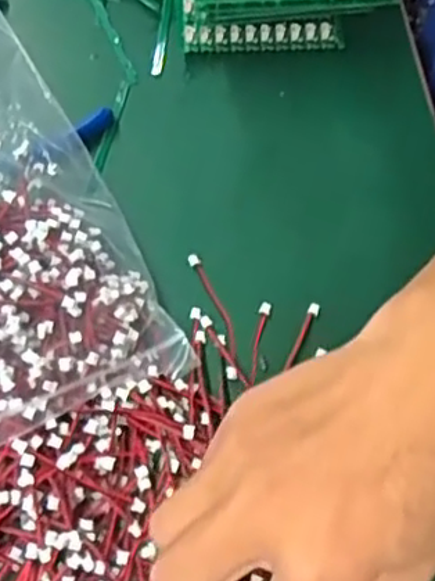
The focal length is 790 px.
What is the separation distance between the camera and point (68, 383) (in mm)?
303

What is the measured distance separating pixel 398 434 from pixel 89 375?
0.397 ft

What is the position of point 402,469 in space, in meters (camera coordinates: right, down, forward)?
(0.056, 0.054, 0.250)

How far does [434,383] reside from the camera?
0.26m

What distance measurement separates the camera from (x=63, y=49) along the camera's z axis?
39.1 centimetres

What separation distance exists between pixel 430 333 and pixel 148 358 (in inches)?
4.58

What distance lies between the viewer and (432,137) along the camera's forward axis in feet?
1.27

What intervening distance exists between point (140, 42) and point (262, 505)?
9.62 inches

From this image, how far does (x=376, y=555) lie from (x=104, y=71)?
0.845 ft

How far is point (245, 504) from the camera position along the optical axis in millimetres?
251

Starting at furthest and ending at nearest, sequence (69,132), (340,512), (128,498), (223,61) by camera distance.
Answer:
(223,61)
(69,132)
(128,498)
(340,512)

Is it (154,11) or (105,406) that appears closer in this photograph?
(105,406)

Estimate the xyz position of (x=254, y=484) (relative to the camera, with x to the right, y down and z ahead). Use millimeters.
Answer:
(11, 59, 252)

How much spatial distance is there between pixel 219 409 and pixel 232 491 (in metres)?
0.07

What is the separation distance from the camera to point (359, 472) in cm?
24.8

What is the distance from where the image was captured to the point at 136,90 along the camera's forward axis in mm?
385

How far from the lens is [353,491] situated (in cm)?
24.6

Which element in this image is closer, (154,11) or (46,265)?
(46,265)

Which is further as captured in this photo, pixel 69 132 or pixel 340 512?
pixel 69 132

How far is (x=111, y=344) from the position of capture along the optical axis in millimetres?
322

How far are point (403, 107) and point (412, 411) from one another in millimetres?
186

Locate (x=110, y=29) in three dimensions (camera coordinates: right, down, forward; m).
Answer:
(-0.055, -0.133, 0.391)

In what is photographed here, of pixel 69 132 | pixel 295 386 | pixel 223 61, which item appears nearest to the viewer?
pixel 295 386
